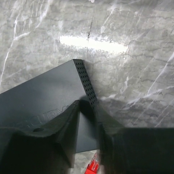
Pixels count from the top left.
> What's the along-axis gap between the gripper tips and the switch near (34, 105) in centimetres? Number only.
0.8
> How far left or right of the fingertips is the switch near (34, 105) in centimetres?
6.2 to the left
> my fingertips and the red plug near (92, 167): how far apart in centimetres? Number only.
8.9
